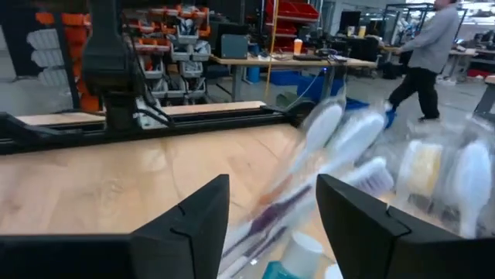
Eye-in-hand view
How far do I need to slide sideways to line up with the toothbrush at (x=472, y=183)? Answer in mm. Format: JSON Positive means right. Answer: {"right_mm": 93}
